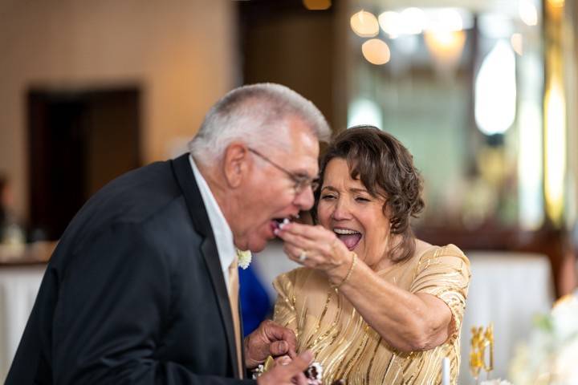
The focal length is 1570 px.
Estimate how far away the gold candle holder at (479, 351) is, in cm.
390.8
